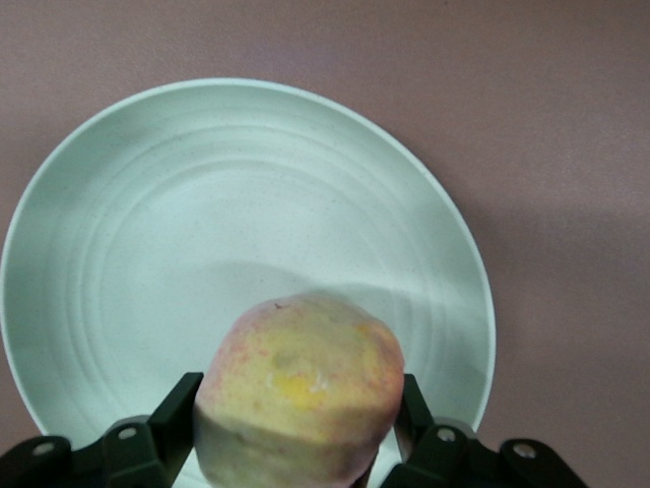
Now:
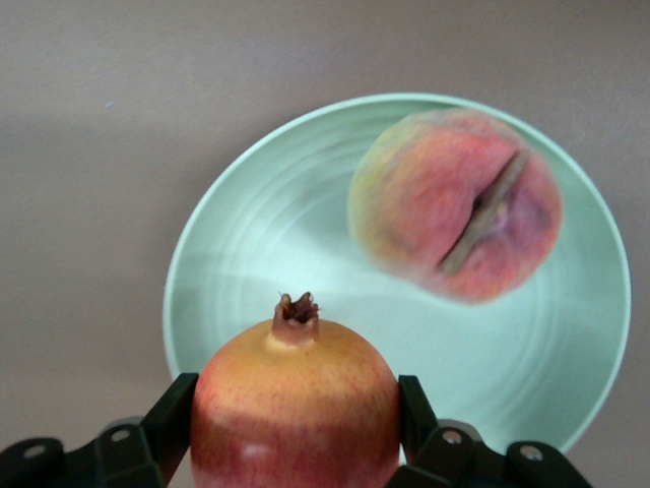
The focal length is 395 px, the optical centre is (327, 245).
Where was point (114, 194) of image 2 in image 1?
out of view
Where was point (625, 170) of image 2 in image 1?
[509, 174]
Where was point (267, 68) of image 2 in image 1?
[123, 54]
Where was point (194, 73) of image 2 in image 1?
[54, 57]
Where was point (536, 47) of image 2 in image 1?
[401, 34]
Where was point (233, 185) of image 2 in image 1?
[71, 169]
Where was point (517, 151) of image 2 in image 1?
moved
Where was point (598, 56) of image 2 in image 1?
[471, 45]
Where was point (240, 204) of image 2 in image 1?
[85, 191]
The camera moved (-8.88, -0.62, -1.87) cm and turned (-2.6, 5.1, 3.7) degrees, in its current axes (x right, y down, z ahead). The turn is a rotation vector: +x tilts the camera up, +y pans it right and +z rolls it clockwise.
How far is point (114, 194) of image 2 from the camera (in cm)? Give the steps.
In image 1: out of view, so can't triangulate
Depth by eye: about 20.4 cm
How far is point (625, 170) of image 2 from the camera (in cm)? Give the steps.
In image 1: (509, 174)
Lens distortion: small
Corrected for the turn = (509, 174) rotated by (2.6, -5.1, -3.7) degrees = (464, 148)
Shift in x = 464 - 625 = -161 px
Pixels from centre = 464 - 327 = 137 px
Depth = (focal length * move right - pixels from centre * move ahead) / shift = (395 * (-8.88) - 137 * (-1.87)) / (-161) = (-3507.6 - (-256.19)) / (-161) = -3251.41 / (-161) = 20.2 cm
